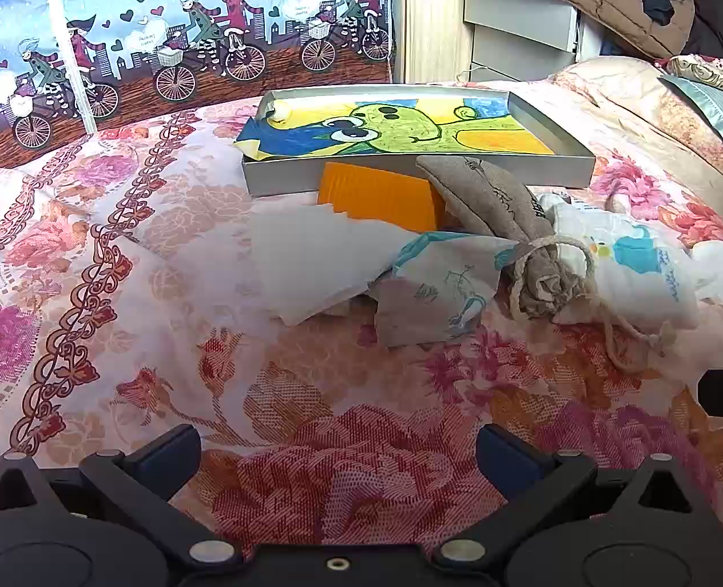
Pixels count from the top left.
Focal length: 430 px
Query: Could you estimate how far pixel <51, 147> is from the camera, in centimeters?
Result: 80.9cm
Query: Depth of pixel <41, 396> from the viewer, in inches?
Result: 7.9in
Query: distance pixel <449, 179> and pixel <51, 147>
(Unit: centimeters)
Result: 101.7cm
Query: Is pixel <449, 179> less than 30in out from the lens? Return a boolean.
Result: true
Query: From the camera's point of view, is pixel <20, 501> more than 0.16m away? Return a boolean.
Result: false
